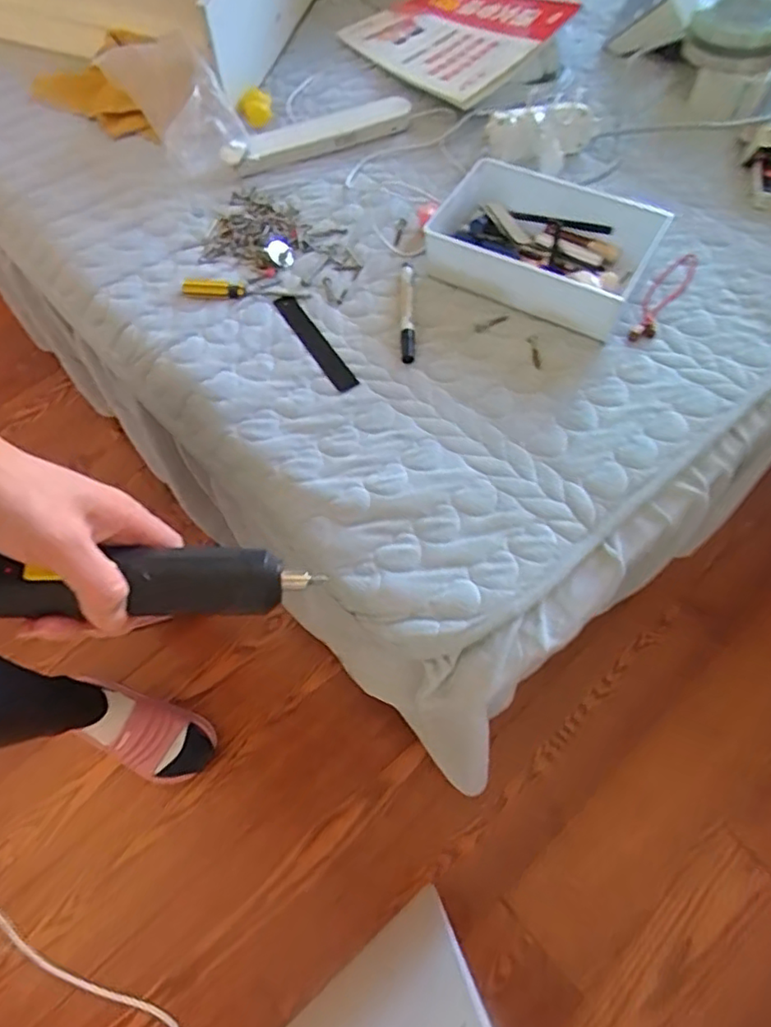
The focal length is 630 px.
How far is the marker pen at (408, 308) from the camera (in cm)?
66.9
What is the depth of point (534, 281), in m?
0.649
